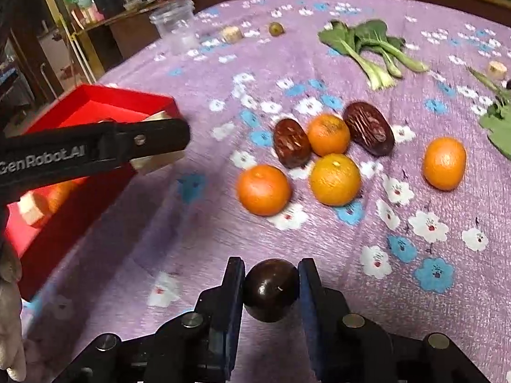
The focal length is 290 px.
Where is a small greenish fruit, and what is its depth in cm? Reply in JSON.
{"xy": [275, 28], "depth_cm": 39.6}
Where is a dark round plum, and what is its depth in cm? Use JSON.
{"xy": [271, 290], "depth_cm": 10.8}
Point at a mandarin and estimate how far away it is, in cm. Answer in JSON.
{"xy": [329, 135], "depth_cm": 19.6}
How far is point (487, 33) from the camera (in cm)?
35.8
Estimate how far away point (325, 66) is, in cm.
30.4
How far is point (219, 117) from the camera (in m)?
0.27
